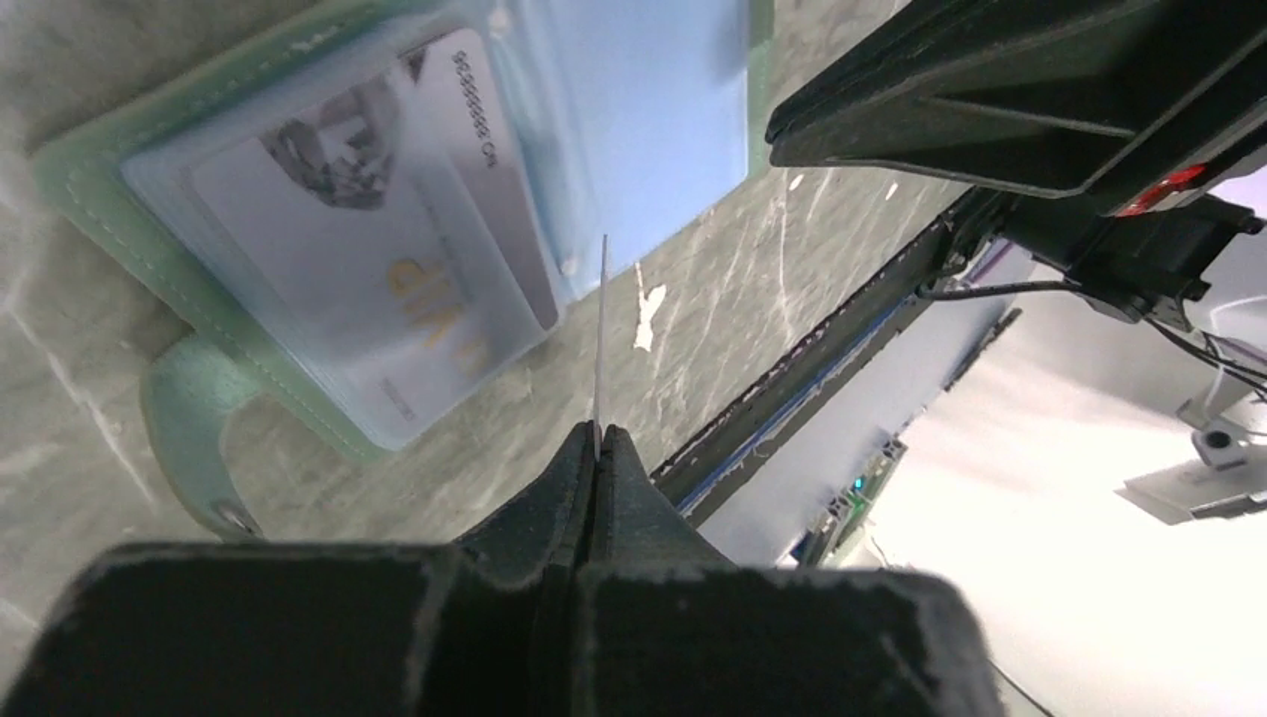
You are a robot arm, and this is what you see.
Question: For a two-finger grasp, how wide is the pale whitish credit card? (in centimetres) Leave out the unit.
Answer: 6.1

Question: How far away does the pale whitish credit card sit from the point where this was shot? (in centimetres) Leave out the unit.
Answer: 11.8

